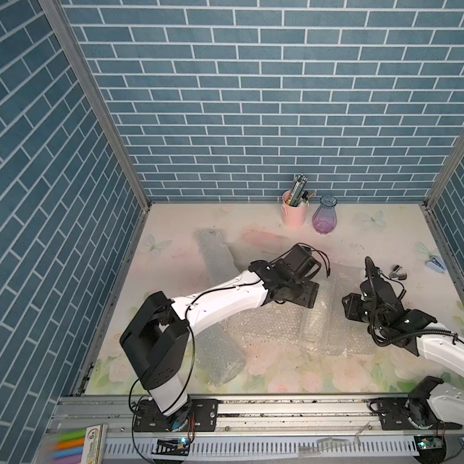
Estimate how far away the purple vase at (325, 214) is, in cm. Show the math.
Actual size ≈ 15.5 cm
Edges: (325, 194), (325, 234)
Size in the image = 234 - 194 = 40 px
Focal length ≈ 300 px
Depth = focal length · actual size / size in the image = 300 · 15.5 / 40 = 116.2 cm
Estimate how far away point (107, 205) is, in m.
1.000
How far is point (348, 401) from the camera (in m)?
0.789
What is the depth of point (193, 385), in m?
0.806
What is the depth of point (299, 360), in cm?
84.4
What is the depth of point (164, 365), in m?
0.450
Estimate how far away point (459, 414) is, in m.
0.577
